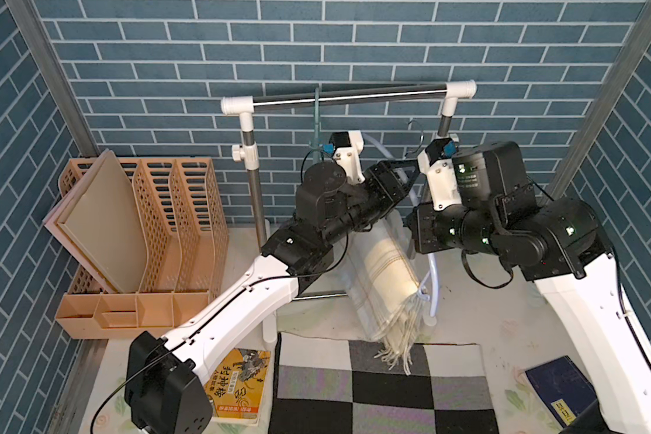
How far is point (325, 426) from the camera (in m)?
0.873
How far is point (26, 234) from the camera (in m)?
0.840
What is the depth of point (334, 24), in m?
0.849
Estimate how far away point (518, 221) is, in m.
0.463
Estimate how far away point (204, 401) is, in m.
0.498
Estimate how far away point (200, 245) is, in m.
1.178
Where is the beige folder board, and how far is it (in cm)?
(100, 215), 94.9 cm
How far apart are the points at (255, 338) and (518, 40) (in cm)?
84.5
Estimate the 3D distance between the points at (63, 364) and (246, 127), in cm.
67.7
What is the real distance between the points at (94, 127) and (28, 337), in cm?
50.5
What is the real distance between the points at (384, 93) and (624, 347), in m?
0.524
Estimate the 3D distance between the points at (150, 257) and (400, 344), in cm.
63.4
